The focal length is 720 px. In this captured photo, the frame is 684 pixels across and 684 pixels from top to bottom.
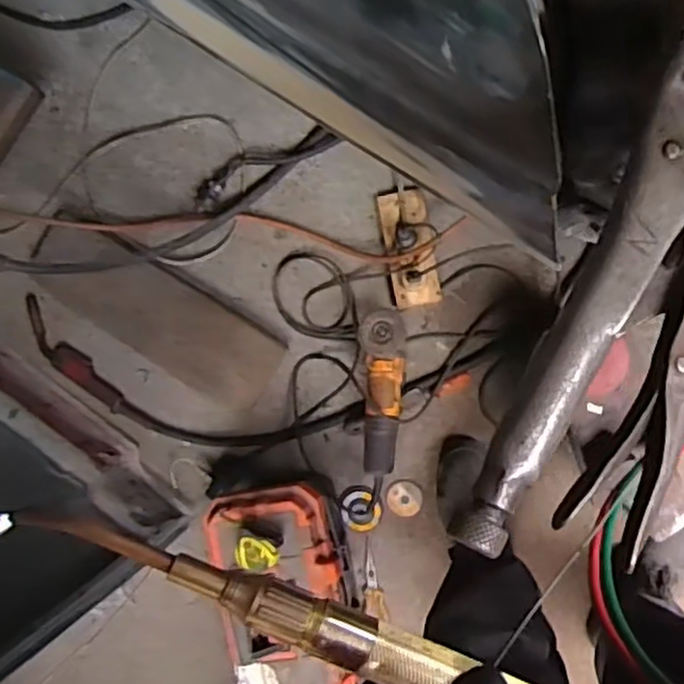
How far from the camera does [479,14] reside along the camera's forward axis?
0.27m

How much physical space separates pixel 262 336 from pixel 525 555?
2.026 ft

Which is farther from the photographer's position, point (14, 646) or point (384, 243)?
point (384, 243)

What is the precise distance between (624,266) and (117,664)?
149.7cm

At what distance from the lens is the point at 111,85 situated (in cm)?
144.1

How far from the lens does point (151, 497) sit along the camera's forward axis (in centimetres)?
131.2

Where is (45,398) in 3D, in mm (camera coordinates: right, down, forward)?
(-527, 108, 1371)

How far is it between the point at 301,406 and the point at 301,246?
0.29 m

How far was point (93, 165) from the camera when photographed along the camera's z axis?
141.5 centimetres

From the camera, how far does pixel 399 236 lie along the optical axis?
1.24 m

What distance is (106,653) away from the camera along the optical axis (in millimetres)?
1459

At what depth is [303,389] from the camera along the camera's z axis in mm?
1341

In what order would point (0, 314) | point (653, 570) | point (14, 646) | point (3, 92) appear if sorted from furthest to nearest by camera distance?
point (0, 314) → point (3, 92) → point (653, 570) → point (14, 646)

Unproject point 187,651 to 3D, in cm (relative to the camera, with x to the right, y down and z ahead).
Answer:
(-29.7, 61.1, 142.1)

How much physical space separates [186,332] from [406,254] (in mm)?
435

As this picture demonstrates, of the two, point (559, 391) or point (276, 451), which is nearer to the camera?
point (559, 391)

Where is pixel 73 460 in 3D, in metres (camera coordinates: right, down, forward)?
(-0.452, 0.207, 1.285)

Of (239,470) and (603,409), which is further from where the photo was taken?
(239,470)

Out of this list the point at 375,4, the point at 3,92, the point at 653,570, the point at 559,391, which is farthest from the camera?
the point at 3,92

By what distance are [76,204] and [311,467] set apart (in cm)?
64.7

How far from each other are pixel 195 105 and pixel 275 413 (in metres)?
0.58

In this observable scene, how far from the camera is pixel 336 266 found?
4.309ft

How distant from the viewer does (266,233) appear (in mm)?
1344
